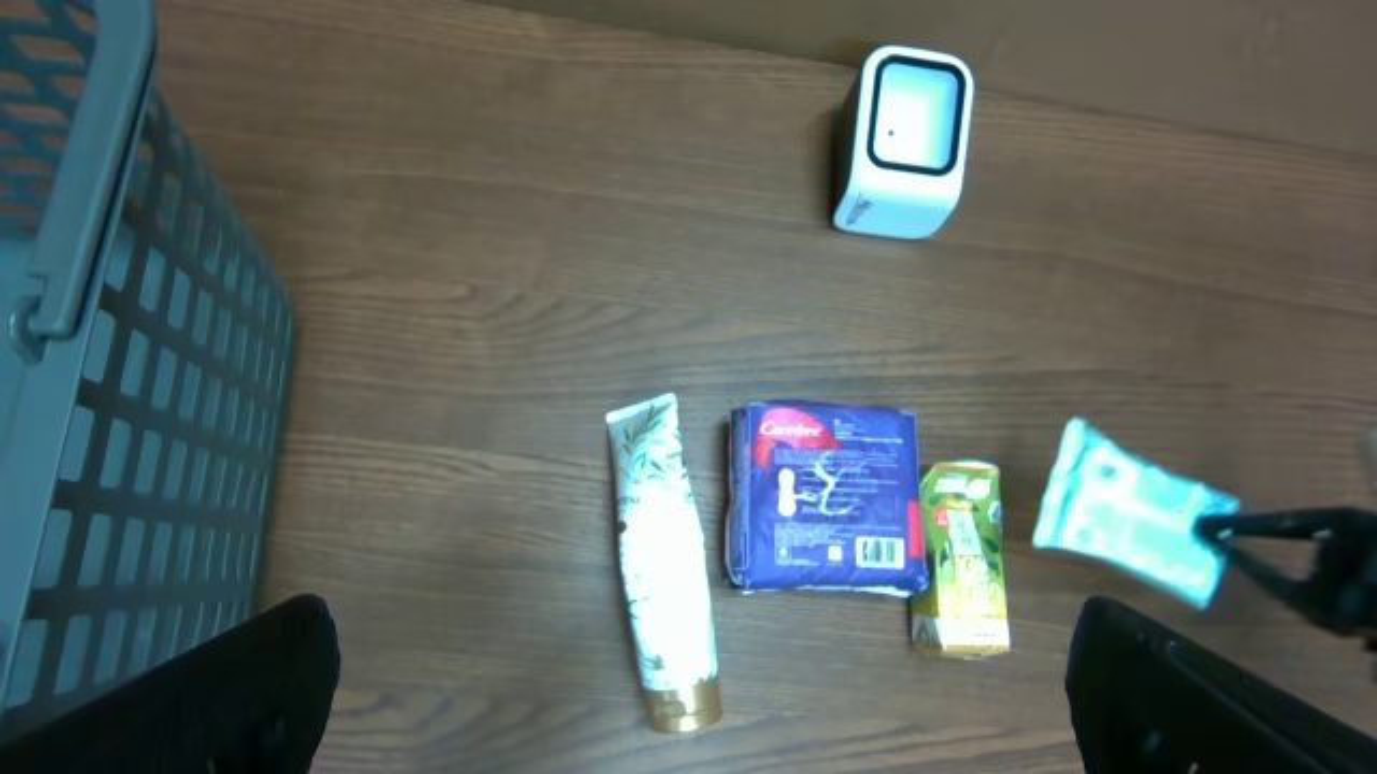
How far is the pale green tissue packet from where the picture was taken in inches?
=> 17.7 inches.
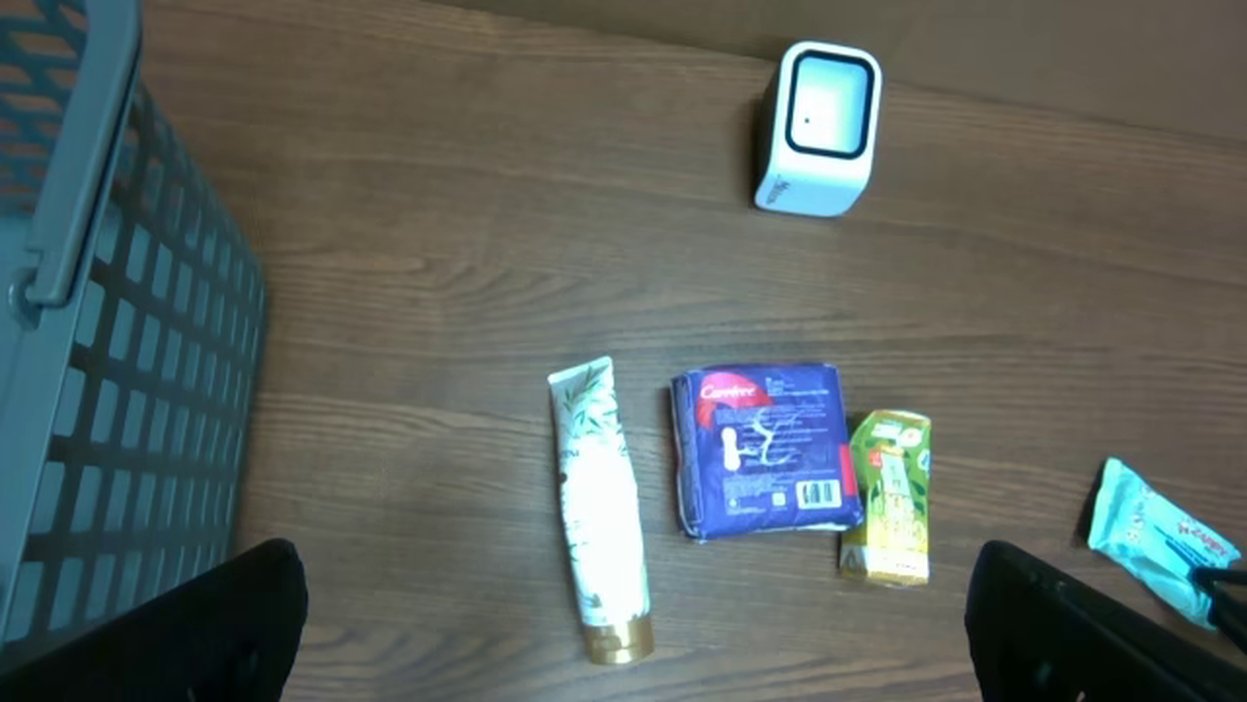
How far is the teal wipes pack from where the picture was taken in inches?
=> 20.7 inches.
